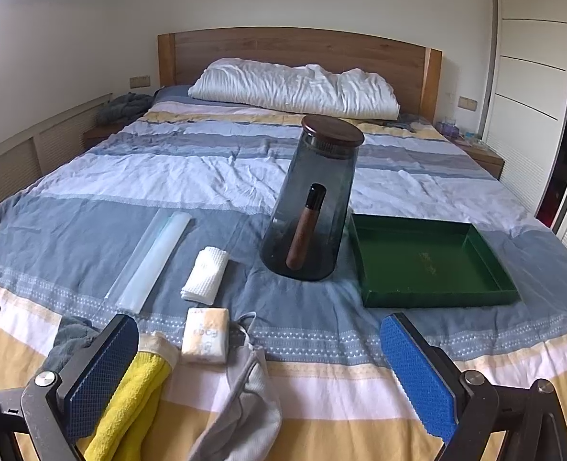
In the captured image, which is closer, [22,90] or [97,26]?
[22,90]

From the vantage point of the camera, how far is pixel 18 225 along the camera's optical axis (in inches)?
21.12

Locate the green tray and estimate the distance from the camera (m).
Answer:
[442, 293], 0.413 m

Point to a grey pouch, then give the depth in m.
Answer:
(235, 425), 0.265 m

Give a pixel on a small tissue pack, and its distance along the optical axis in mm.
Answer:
[206, 335], 348 mm

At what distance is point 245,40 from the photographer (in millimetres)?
1537

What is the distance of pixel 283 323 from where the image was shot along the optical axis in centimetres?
40.0

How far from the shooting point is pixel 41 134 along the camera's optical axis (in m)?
1.189

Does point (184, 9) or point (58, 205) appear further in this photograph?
point (184, 9)

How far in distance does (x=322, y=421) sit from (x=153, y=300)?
292mm

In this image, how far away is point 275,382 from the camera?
0.323 metres

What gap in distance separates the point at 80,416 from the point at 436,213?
759 mm

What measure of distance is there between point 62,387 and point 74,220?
65.6 centimetres

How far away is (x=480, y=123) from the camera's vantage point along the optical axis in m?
1.787

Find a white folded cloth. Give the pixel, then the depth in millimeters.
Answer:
(206, 275), 444 millimeters

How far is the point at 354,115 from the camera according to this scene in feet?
4.382

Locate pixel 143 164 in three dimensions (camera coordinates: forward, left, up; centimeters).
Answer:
(85.0, 43.0, 20.7)

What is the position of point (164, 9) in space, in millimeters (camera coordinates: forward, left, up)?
(1432, 724, 1417)

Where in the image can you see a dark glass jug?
[310, 210]

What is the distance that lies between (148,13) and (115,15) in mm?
262

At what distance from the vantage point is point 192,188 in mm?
718

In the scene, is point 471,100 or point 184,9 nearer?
point 184,9
